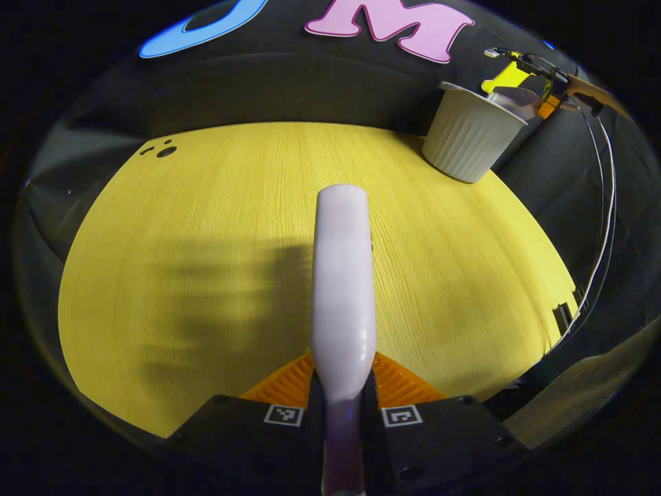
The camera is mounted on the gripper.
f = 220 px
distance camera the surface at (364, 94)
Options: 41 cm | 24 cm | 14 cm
41 cm
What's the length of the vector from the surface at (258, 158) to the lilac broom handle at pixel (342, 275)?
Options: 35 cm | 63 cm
35 cm
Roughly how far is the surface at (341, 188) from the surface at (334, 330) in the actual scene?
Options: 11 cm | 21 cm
11 cm
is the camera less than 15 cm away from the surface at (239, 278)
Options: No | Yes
No
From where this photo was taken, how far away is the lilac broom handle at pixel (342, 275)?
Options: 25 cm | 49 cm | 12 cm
12 cm
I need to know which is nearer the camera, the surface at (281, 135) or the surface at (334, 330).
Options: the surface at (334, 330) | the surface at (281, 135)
the surface at (334, 330)
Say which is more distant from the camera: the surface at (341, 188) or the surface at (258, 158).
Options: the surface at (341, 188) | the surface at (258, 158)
the surface at (258, 158)
